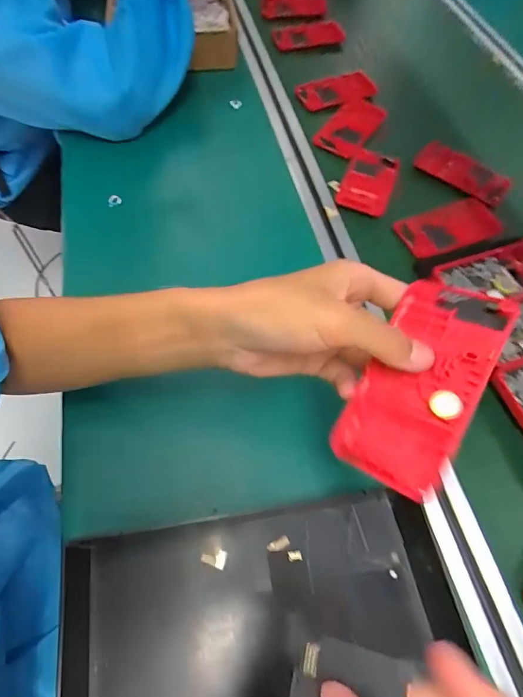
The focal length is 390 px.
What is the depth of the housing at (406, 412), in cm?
22.9
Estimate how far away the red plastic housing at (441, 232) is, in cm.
49.1
